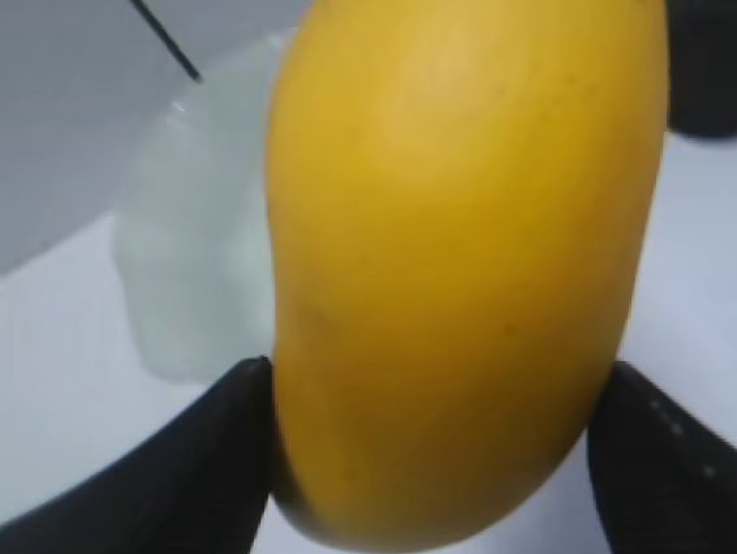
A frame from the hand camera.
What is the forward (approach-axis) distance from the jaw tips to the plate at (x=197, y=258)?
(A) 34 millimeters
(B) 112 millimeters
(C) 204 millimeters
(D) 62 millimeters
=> C
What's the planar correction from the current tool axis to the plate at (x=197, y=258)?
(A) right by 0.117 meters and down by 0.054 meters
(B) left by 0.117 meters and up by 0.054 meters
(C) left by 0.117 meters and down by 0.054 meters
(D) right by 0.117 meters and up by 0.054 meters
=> C
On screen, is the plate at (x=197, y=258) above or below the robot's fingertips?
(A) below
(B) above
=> B
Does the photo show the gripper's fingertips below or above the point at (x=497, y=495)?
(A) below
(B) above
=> B
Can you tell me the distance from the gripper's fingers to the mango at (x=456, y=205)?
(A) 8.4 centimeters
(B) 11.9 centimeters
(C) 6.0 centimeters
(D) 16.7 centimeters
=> C
